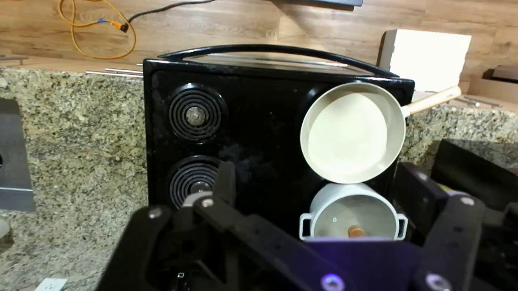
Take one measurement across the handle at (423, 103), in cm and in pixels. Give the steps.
True size: about 16.1 cm
Edge pixels: (403, 112), (460, 89)
Size in the image = sqrt((460 - 403)^2 + (112 - 89)^2) = 61 px
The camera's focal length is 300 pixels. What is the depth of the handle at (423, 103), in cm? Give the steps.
Depth = focal length * true size / size in the image = 300 * 16.1 / 61 = 79.2 cm
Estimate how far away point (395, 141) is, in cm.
84.0
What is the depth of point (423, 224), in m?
0.132
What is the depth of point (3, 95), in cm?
86.6
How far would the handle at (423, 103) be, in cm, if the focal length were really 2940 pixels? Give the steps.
Depth = focal length * true size / size in the image = 2940 * 16.1 / 61 = 776.0 cm
